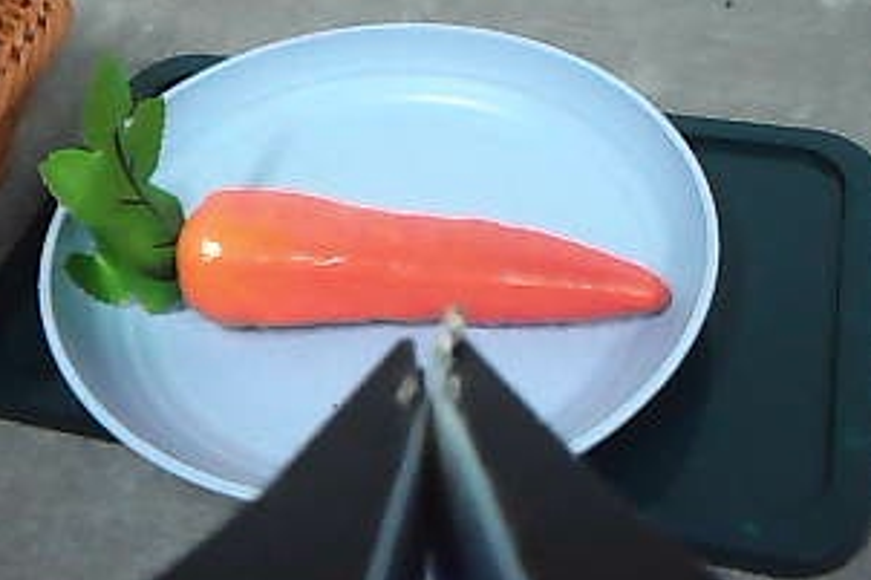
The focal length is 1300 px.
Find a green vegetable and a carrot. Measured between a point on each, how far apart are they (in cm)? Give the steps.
Green vegetable: pixel (102, 183), depth ~ 35.8 cm
Carrot: pixel (269, 258), depth ~ 36.3 cm
Gap in the image plane ~ 5.0 cm
Depth gap = 36.3 - 35.8 = 0.5 cm
Straight-line distance = sqrt(gap in the image plane**2 + depth gap**2) = sqrt(5.0**2 + 0.5**2) = 5.0 cm
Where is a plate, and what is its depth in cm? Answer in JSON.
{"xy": [428, 119], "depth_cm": 44.6}
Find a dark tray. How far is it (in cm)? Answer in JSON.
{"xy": [748, 457], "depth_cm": 34.7}
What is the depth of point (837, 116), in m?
0.451
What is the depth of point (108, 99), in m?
0.362
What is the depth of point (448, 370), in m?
0.119
